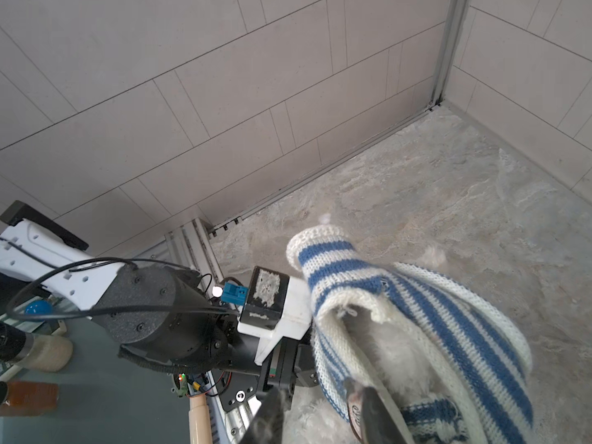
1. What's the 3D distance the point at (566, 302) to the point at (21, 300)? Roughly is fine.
769 mm
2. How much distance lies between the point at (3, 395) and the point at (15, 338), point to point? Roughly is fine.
83 mm
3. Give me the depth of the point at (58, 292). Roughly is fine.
301 mm
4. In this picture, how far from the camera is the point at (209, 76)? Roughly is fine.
527 mm
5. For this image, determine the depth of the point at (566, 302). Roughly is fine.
448 mm
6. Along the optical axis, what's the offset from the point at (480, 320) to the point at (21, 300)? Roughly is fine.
149 mm
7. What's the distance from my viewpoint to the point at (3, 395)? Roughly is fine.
464 mm
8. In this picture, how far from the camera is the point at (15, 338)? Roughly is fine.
498 mm
